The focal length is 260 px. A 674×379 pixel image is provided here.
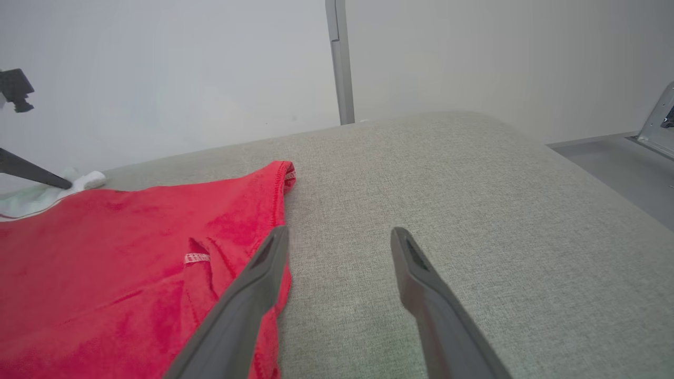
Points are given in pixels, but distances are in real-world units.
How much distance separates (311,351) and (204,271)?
80mm

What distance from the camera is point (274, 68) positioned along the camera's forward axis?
0.518 meters

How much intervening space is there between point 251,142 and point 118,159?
0.424m

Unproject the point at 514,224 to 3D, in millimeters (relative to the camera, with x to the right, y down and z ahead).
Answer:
(140, 28, 201)

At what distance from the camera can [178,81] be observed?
1.640 ft

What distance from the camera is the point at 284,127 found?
0.597 meters

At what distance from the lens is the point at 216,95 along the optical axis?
1.736 feet

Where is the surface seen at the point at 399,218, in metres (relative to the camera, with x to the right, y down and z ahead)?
(0.053, 0.024, 0.213)

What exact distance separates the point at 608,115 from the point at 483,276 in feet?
3.178

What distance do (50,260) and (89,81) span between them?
428 mm

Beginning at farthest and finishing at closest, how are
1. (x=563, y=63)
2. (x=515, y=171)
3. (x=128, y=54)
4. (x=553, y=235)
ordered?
(x=563, y=63), (x=128, y=54), (x=515, y=171), (x=553, y=235)

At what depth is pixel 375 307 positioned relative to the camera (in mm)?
160

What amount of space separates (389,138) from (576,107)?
0.753 m

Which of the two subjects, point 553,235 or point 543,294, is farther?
point 553,235

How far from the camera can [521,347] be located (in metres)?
0.135

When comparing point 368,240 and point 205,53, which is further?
point 205,53

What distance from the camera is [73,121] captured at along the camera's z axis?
19.73 inches

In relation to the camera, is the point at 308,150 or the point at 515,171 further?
the point at 308,150

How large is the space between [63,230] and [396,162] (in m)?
0.338

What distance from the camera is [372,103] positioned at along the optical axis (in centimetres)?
63.4

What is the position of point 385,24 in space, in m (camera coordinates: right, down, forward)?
(0.102, -0.341, 0.531)

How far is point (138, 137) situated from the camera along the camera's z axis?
1.804ft

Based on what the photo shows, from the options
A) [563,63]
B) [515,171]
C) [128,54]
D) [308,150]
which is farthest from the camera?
[563,63]
